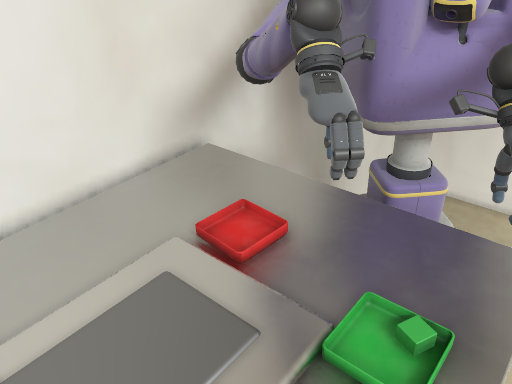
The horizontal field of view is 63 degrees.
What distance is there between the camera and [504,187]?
0.623 metres

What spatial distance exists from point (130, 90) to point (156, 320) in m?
0.573

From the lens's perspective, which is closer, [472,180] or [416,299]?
[416,299]

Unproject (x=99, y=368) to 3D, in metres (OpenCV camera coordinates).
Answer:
(-0.198, 0.223, 0.524)

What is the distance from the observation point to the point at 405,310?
23.12 inches

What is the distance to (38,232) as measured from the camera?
0.828 metres

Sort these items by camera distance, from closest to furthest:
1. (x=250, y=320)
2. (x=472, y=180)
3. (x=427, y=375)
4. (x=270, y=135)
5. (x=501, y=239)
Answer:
(x=427, y=375) → (x=250, y=320) → (x=270, y=135) → (x=501, y=239) → (x=472, y=180)

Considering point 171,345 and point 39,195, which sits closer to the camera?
point 171,345

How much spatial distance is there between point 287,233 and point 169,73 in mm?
515

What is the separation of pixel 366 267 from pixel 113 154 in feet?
2.050

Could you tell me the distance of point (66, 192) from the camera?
0.911 m

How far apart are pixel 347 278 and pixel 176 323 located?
0.927 feet

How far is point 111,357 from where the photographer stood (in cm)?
53.8

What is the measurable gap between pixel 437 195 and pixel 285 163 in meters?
0.560

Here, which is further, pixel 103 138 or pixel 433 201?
pixel 433 201

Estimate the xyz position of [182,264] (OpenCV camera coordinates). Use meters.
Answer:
(-0.123, 0.122, 0.697)

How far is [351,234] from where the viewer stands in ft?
2.562

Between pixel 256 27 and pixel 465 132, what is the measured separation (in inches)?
64.28

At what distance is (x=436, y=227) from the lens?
789 millimetres

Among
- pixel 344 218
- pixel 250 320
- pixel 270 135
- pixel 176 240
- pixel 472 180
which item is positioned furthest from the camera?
pixel 472 180

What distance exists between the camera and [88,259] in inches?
29.51

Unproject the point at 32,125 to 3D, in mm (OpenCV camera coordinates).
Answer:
(-437, -130, 812)

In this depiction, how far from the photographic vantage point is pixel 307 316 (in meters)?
0.589
